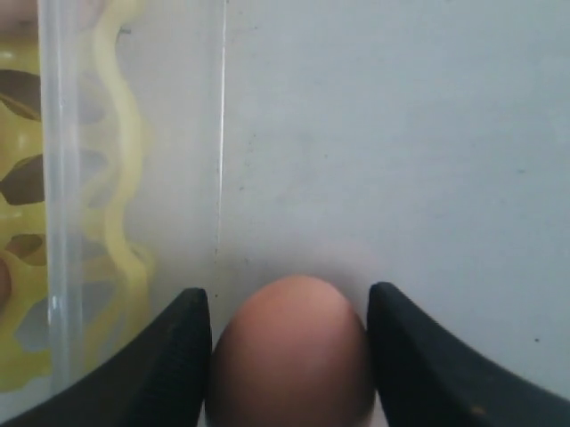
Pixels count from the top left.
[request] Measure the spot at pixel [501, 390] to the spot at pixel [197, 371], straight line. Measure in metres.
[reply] 0.065 m
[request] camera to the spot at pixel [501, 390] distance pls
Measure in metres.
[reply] 0.068 m
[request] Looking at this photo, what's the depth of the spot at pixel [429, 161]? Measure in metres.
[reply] 0.115 m
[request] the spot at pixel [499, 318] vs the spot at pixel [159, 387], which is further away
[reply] the spot at pixel [499, 318]
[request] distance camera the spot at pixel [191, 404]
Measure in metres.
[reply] 0.099 m
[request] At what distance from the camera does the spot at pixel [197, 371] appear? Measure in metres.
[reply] 0.103 m
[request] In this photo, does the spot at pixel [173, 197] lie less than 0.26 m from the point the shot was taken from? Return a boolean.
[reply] true
